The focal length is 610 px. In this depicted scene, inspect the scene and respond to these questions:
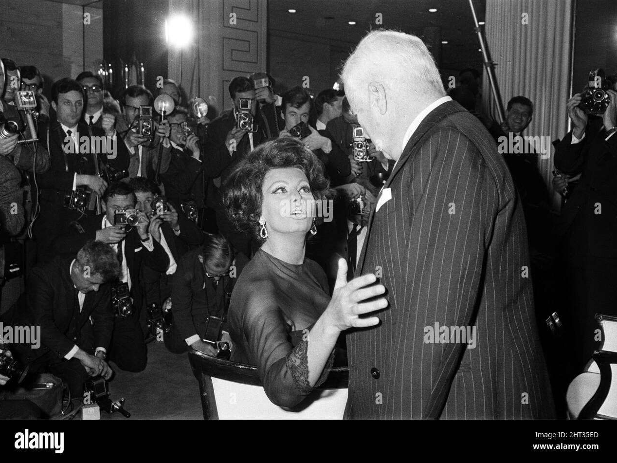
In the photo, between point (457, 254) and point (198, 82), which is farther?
point (198, 82)

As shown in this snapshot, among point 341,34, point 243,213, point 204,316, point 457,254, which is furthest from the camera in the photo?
point 341,34

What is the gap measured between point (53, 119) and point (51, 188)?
32.7 inches

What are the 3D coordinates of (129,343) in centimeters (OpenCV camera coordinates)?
(-117, 73, 399)

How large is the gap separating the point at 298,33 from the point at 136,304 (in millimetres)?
9368

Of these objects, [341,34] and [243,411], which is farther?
[341,34]

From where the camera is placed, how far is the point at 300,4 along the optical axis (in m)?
10.2

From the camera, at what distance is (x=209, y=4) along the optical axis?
5.70 m

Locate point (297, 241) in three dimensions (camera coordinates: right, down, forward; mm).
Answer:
(-35, 30, 1884)

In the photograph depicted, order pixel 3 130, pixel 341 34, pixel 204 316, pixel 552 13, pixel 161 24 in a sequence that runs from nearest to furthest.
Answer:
pixel 3 130
pixel 204 316
pixel 552 13
pixel 161 24
pixel 341 34

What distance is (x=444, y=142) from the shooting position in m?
1.08

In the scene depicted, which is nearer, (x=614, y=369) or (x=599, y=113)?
(x=614, y=369)

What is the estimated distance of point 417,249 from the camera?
107 centimetres

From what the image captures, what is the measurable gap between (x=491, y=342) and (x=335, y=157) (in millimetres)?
3016

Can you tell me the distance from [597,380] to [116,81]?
253 inches

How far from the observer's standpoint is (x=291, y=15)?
1096 centimetres

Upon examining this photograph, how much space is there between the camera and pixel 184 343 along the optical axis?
4.15 meters

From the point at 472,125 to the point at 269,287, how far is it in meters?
0.76

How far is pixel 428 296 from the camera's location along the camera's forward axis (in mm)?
1037

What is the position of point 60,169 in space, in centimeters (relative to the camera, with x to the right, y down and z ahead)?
(-154, -39, 380)

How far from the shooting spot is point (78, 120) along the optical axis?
3984mm

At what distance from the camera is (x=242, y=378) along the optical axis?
4.98 feet

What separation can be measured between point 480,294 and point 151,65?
6.12 meters
